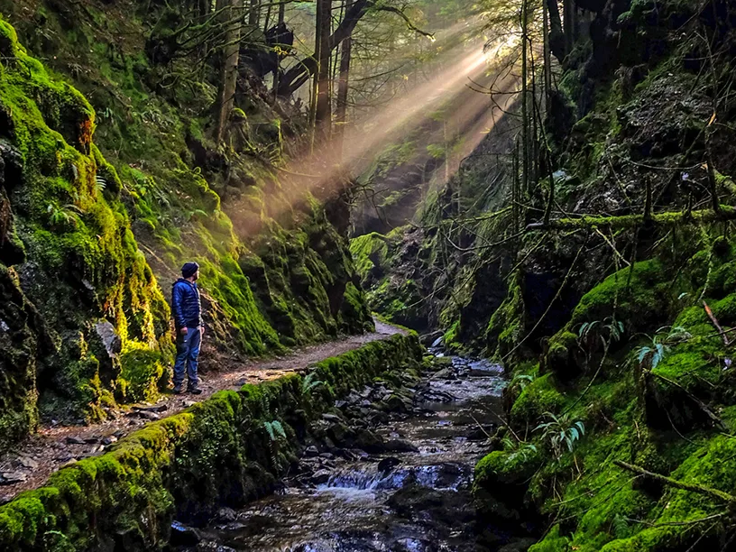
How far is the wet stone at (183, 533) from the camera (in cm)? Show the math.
Endpoints: (170, 537), (199, 537)
Physical size ≈ 29.7 cm
Apparent size = 199 - 170 = 29 px
Focal length ≈ 600 px
Distance from the camera = focal length * physical size / apparent size = 600 * 29.7 / 29 = 614.5 cm
